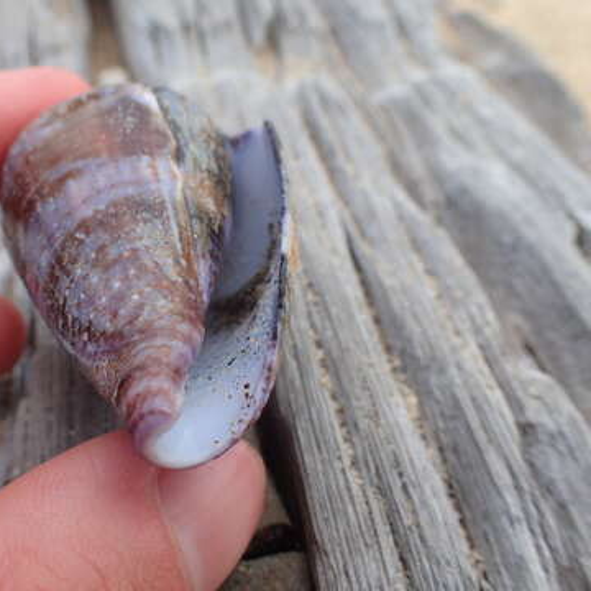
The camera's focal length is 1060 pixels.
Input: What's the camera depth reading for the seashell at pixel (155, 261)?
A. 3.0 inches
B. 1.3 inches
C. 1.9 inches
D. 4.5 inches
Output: D
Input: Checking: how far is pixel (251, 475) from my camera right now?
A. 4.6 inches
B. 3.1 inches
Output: A
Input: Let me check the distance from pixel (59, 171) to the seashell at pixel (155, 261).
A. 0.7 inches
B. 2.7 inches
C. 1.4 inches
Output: A
